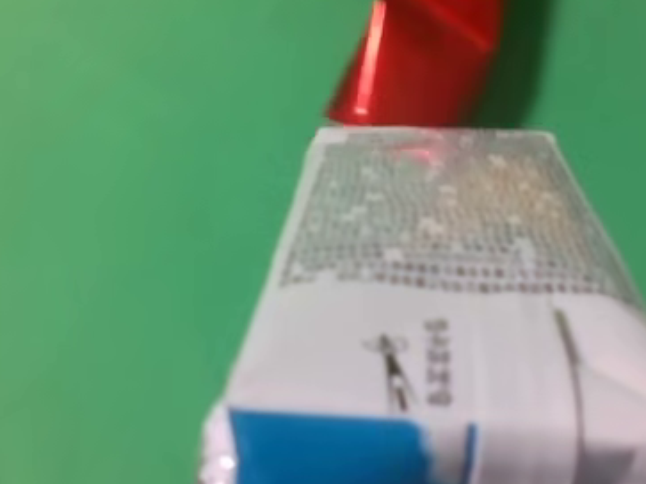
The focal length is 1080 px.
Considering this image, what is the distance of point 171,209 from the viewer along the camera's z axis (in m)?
0.48

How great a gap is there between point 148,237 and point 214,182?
0.04 metres

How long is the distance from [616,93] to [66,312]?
258 mm

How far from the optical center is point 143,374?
47.9cm

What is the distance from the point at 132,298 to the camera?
1.591ft

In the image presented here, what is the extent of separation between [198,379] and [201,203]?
0.08m

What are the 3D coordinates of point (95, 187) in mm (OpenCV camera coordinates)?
(-102, -24, 491)

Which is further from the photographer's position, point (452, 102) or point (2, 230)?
point (2, 230)

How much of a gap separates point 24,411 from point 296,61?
198 millimetres

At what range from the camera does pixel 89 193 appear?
1.613ft

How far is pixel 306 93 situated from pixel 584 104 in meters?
0.12

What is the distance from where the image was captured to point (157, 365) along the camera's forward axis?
478 millimetres

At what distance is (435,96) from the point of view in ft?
1.31

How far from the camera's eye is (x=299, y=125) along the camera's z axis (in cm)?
46.6

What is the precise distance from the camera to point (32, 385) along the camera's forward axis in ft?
1.62

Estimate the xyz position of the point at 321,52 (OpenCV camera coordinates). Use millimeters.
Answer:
(-1, -81, 464)

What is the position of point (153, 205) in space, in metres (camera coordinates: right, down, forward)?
(-0.075, -0.016, 0.485)

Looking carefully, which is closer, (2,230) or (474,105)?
(474,105)

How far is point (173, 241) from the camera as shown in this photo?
482 millimetres

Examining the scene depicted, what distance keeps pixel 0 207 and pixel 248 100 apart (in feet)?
0.42
